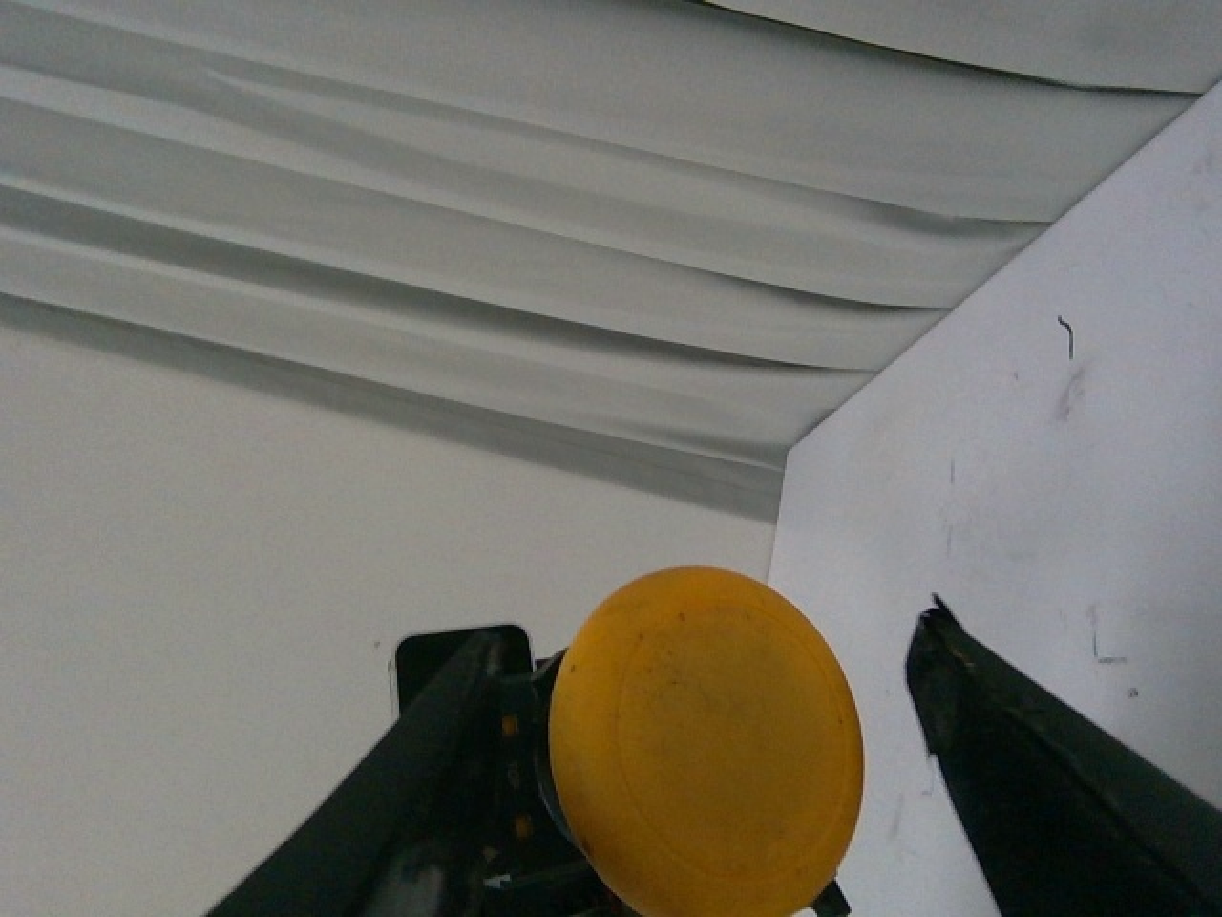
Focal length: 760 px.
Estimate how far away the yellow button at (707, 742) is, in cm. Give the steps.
Actual span ~ 3.4 cm
Edges: (550, 742), (860, 742)
Span in the image = 860 - 550 = 310 px
Depth = focal length * actual span / span in the image = 760 * 3.4 / 310 = 8.3 cm
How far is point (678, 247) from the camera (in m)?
0.534
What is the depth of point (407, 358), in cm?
80.5
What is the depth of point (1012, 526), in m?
0.453
